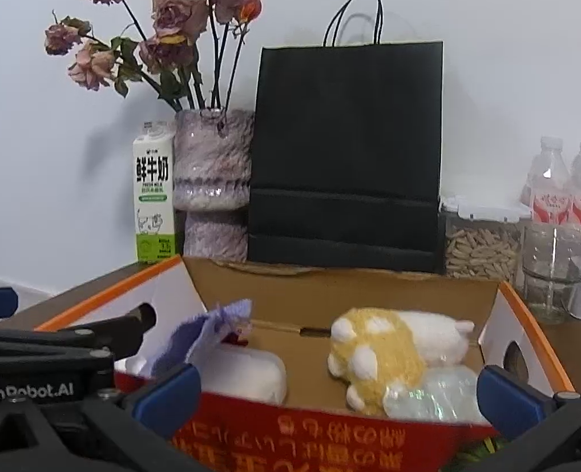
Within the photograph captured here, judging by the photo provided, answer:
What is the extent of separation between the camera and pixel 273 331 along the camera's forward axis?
429 mm

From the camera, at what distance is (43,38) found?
2.814 ft

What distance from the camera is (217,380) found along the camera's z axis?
0.839 feet

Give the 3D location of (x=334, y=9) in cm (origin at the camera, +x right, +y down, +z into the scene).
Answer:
(6.1, -36.4, 61.0)

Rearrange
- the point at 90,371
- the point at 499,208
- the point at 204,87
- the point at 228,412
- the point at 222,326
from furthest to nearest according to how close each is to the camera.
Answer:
the point at 204,87, the point at 499,208, the point at 222,326, the point at 228,412, the point at 90,371

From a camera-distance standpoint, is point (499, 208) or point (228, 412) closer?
point (228, 412)

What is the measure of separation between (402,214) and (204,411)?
38.8 cm

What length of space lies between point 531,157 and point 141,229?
62.9 centimetres

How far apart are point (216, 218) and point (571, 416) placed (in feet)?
1.929

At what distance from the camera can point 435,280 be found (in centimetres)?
37.9

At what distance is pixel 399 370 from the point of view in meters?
0.258

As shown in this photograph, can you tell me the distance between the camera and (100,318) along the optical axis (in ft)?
1.019

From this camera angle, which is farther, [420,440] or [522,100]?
[522,100]

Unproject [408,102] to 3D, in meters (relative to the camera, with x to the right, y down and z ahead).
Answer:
(0.142, -0.167, 0.491)

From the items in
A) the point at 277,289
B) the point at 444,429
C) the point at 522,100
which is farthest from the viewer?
the point at 522,100

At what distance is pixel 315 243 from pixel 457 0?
431 millimetres

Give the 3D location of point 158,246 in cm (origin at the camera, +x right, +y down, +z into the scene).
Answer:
(-22.1, 1.6, 68.9)

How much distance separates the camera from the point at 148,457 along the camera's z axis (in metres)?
0.063

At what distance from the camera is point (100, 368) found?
0.443 ft

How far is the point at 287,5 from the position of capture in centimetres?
63.5

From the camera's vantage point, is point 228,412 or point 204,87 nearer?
point 228,412

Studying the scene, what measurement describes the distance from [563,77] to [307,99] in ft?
1.256

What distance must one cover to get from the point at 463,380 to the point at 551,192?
16.23 inches
